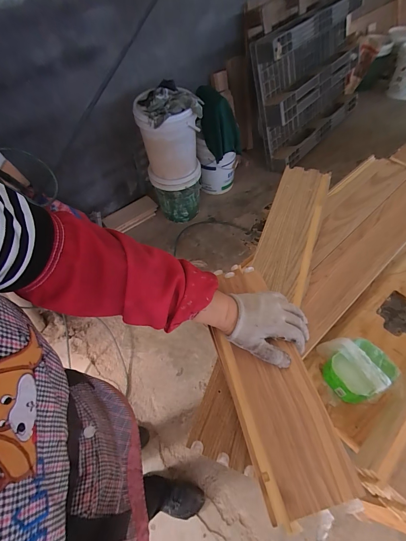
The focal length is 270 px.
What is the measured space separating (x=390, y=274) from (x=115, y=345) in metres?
1.273

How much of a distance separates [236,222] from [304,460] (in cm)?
170.9

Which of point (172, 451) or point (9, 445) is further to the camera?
point (172, 451)

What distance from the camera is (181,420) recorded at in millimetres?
1209

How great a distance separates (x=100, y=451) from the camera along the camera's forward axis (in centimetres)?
35.2

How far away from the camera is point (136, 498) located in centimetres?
59.9

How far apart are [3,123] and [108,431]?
67.44 inches

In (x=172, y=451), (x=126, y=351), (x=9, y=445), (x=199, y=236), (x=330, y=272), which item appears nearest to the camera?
(x=9, y=445)

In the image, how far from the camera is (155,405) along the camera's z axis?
125.3 cm

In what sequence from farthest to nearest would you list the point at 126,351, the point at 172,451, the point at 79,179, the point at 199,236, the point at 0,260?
the point at 199,236, the point at 79,179, the point at 126,351, the point at 172,451, the point at 0,260

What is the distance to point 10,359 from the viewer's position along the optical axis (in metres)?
0.224

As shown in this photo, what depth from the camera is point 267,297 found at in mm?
439

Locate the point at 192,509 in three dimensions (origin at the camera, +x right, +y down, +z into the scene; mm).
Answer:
(-37, 869, 988)

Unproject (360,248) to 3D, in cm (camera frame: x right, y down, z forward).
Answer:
(34.4, -4.7, 59.3)

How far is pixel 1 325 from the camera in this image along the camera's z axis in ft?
0.744

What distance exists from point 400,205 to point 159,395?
3.887ft

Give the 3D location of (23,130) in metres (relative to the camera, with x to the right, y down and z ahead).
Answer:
(-0.962, -0.749, 1.454)

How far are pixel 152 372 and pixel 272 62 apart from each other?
5.960 feet

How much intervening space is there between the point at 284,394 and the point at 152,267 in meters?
0.256

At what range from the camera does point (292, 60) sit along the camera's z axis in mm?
1580

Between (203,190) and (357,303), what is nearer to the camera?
(357,303)

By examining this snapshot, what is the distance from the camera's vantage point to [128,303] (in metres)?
0.328

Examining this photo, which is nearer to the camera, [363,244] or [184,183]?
[363,244]
